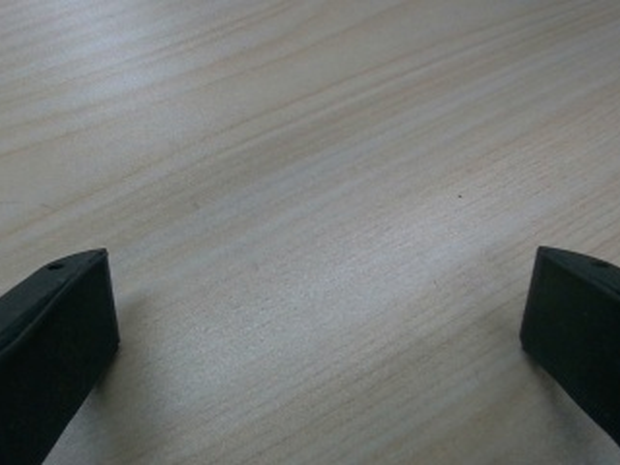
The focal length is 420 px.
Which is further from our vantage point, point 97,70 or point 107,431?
point 97,70

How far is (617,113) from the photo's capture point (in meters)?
0.16

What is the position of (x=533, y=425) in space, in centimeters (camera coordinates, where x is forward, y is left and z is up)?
(11.2, -5.8, -5.0)

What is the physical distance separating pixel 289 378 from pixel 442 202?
0.07 metres

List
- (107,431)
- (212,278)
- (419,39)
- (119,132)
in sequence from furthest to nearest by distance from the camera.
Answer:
(419,39), (119,132), (212,278), (107,431)

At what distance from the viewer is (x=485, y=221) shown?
5.45 inches

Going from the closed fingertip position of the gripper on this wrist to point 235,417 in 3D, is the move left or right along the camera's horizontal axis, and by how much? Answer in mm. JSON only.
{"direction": "left", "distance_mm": 22}

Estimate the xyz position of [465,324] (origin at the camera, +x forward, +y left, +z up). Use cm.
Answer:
(12.3, -4.4, -2.6)

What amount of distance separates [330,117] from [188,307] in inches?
3.30

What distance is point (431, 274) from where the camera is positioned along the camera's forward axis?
0.423 ft

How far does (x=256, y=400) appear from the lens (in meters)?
0.11

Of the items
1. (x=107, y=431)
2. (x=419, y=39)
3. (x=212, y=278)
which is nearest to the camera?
(x=107, y=431)

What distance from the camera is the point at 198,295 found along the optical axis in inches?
4.76

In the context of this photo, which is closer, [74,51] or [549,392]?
[549,392]

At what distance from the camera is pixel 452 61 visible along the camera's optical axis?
0.562 feet

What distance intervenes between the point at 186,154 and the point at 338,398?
9.2 centimetres

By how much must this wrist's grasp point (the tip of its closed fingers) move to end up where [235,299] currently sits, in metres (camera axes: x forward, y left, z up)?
(0.007, 0.024, -0.012)

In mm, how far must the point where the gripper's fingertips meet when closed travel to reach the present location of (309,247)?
17

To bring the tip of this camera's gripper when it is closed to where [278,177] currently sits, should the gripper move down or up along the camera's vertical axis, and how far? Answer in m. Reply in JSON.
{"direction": "up", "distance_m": 0.026}

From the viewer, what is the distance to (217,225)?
0.13 metres

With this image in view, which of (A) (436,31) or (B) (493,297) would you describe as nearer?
(B) (493,297)

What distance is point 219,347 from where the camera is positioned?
115 mm

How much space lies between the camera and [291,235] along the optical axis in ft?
0.43

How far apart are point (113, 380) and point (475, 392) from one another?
0.317 feet

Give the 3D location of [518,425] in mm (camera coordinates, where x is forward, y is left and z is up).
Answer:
(111, -54, -50)

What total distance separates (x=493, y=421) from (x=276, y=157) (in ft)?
0.33

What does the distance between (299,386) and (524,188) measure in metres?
0.10
